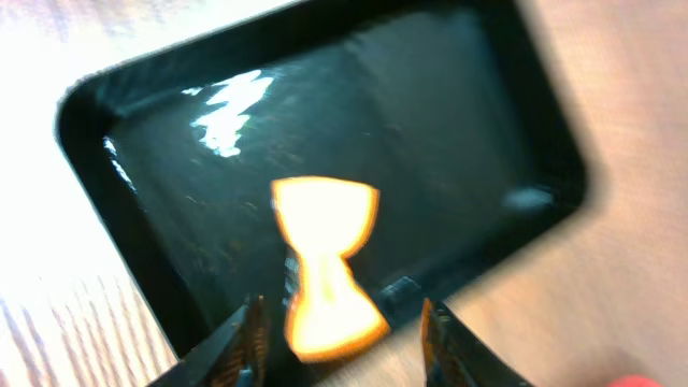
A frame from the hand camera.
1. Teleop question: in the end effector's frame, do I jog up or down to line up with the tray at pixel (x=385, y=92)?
Up.
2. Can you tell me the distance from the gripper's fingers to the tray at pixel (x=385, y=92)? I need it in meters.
0.180 meters.
